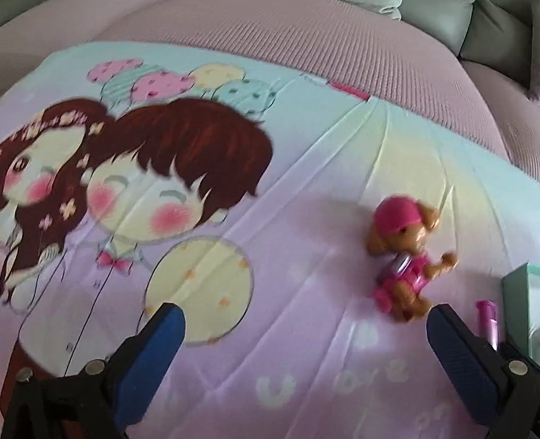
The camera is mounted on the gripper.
Order the spot at <520, 101> and the spot at <101, 254> by distance to the camera: which is closest? The spot at <101, 254>.
closest to cam between the spot at <296, 361> and the spot at <353, 151>? The spot at <296, 361>.
What depth does the camera see the spot at <166, 14> at? A rough figure will do. 0.40 meters.
Compared to the spot at <324, 414>, how much farther from the lens is the spot at <417, 319>? A rough figure will do. 0.03 meters.
In three-dimensional space, how far apart are the spot at <353, 151> and the spot at <296, 361>? A rough figure will do. 0.17 meters.
Length of the straight line joining the spot at <417, 319> and the spot at <324, 414>? A rough figure will do. 0.09 meters.
How far would I have to move to get from the spot at <166, 14> to the spot at <520, 101> in a straight line? A rough figure will do. 0.80 meters.
